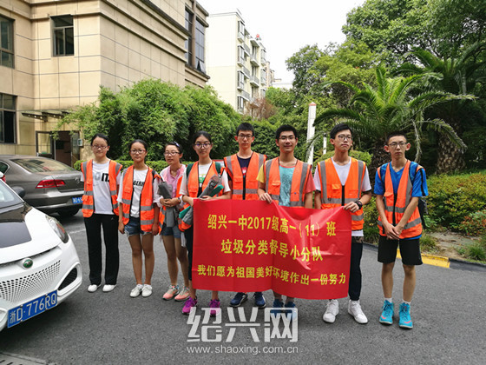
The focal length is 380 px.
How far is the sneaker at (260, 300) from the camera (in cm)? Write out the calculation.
Edges: (258, 292), (260, 308)
Actual span parallel to the image plane ≈ 17.1 cm
Apparent span = √((260 - 258)² + (308 - 292)²) = 16 px
Distance from the camera = focal length × actual span / apparent span = 380 × 17.1 / 16 = 406.1 cm
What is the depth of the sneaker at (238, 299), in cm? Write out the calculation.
Edges: (245, 292), (232, 307)
Actual span parallel to the image plane ≈ 19.3 cm
Apparent span = √((245 - 232)² + (307 - 292)²) = 20 px
Distance from the camera = focal length × actual span / apparent span = 380 × 19.3 / 20 = 366.7 cm
